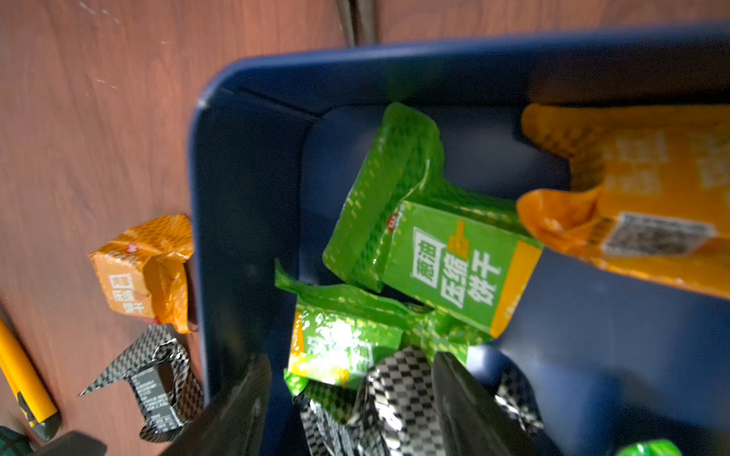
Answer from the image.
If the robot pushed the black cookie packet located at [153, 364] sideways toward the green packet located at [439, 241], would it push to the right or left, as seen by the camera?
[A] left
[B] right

B

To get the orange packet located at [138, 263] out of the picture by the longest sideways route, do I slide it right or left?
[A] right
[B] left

A

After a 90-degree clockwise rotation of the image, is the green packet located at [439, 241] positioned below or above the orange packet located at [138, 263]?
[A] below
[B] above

A

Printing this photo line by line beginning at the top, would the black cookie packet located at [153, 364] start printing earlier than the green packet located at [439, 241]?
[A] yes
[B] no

B

